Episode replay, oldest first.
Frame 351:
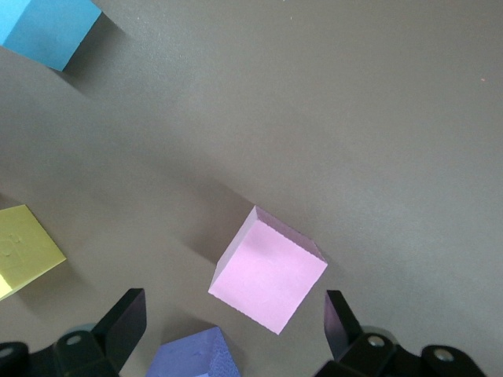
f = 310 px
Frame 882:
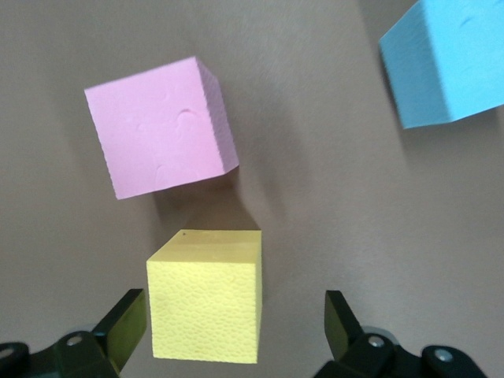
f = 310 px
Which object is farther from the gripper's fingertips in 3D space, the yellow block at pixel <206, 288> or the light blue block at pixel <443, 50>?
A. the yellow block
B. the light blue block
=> B. the light blue block
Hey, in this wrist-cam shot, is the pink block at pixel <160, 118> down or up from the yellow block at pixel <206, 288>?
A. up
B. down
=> A. up
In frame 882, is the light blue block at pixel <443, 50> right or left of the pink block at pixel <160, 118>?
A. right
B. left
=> A. right
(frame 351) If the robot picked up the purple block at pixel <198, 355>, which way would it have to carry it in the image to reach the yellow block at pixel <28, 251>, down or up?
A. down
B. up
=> B. up
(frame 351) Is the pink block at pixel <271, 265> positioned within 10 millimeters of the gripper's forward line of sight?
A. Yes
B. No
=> B. No
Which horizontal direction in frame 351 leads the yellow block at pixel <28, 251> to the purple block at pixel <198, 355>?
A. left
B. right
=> B. right
